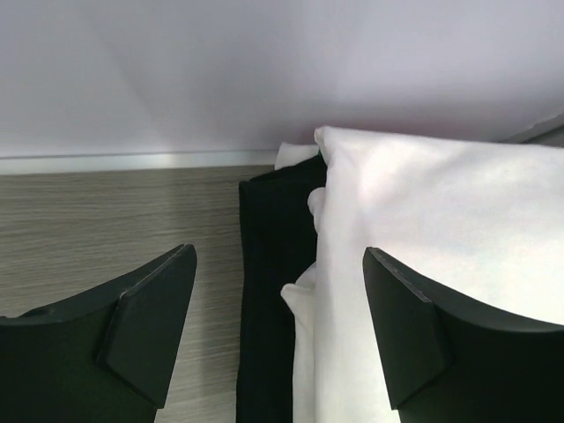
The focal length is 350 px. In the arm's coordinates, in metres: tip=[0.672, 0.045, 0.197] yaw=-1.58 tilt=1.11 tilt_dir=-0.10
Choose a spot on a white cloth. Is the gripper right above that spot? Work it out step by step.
White cloth: at (467, 211)
Where the gripper would land: (243, 272)
Offset right in the image ≈ 0.134 m
Offset up in the image ≈ 0.035 m
Image right, in the arm's axes = (cos(yaw), sin(yaw)) = (cos(-1.58), sin(-1.58)) = (-0.009, -1.000)
Image up, in the arm's axes = (-sin(yaw), cos(yaw)) = (1.000, -0.009)
Move = offset right · image right + offset up · image up = 0.134 · (-0.009, -1.000) + 0.035 · (1.000, -0.009) = (0.034, -0.134) m
Target = tip + move = (0.672, 0.045) + (0.034, -0.134) = (0.706, -0.089) m
Distance to move = √(0.034² + (-0.134)²) = 0.138 m
Lined up (within 0.02 m)? 0.138 ≥ 0.02, so no
